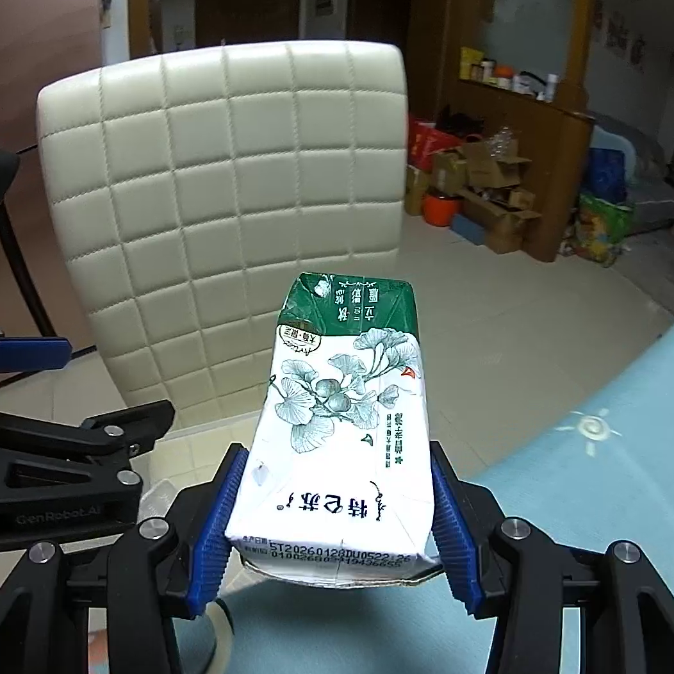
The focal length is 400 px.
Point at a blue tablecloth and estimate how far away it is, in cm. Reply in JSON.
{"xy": [654, 462], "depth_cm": 19.5}
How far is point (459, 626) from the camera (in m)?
0.140
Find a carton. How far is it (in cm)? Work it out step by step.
Location: (343, 423)
Edge pixels: (255, 434), (428, 424)
Apparent span = √((428 - 255)² + (434 - 424)²) = 173 px
Real span ≈ 4.9 cm
Distance = focal length × real span / apparent span = 400 × 4.9 / 173 = 11.3 cm
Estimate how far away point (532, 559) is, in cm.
6.5
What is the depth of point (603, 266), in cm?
199.5
